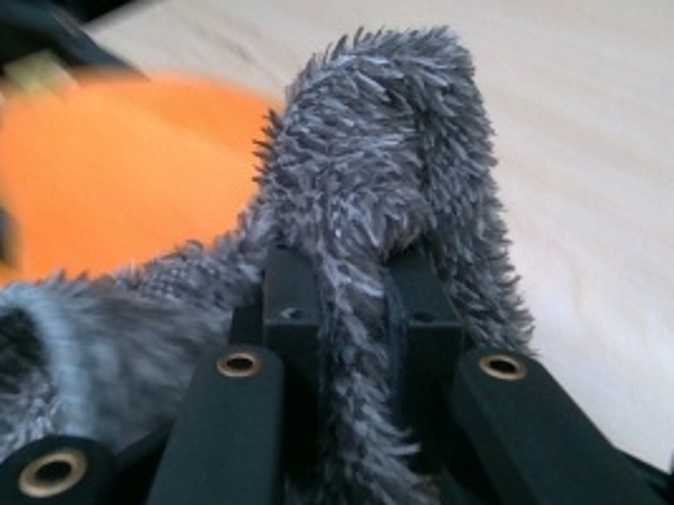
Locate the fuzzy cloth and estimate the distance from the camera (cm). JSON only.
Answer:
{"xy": [382, 172], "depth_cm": 9.4}

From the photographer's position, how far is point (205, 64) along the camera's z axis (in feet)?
1.25

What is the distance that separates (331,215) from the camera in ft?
0.30

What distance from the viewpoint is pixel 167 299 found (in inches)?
3.82

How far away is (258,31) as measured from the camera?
0.40 m

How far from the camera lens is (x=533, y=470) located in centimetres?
5.5

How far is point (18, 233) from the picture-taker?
141mm

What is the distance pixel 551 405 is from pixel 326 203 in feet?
0.15

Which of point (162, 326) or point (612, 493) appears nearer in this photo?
point (612, 493)

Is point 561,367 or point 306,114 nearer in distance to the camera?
point 306,114

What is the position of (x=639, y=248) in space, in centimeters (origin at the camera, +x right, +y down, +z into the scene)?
(10.8, -0.2, 20.8)

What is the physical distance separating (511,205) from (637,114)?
8.1 centimetres

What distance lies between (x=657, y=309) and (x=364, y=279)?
14.4cm

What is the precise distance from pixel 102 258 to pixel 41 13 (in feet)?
0.34

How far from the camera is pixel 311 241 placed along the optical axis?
0.300 ft

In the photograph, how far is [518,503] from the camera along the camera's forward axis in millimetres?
54

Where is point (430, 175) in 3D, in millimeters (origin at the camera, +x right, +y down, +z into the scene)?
(16, -14, 98)

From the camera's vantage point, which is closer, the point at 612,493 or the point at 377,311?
the point at 612,493
